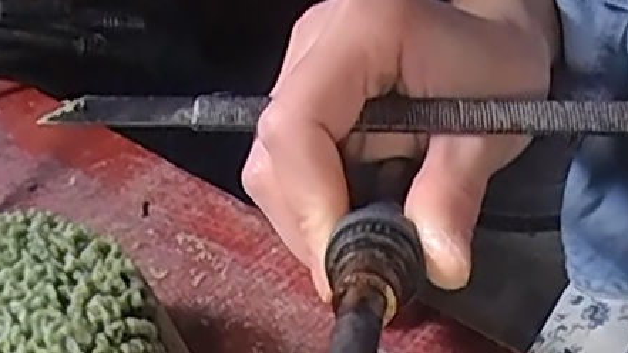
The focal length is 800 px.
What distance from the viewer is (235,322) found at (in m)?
0.21

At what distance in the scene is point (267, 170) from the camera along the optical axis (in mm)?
202

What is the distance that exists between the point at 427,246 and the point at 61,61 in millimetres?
232

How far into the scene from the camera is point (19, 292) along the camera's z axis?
6.38 inches

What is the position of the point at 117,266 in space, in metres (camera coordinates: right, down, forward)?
(-0.042, 0.019, 0.172)

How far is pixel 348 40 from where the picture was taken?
19.5 cm

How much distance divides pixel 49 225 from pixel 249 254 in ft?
0.22

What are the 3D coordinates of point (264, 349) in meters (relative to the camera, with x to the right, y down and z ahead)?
(-0.013, 0.044, 0.203)

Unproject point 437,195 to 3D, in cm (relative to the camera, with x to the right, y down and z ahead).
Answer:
(2.8, 0.4, 18.2)

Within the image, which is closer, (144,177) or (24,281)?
(24,281)

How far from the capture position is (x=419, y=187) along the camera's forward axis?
0.19 metres

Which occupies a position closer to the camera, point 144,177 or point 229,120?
point 229,120

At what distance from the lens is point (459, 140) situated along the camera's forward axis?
20.0 centimetres

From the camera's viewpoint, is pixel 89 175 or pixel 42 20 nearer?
pixel 89 175

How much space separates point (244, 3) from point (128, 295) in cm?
155.5

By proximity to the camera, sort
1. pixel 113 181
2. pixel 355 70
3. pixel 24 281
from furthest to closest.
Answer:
pixel 113 181 > pixel 355 70 > pixel 24 281

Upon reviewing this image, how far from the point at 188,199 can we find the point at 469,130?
101 millimetres

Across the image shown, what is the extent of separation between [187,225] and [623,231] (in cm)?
20.7

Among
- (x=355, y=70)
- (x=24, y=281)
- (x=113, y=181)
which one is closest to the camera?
(x=24, y=281)

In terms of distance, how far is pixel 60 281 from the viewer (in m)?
0.16

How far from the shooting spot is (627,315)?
1.169ft

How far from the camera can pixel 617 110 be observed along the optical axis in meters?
0.20

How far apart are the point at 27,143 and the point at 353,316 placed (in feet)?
0.65
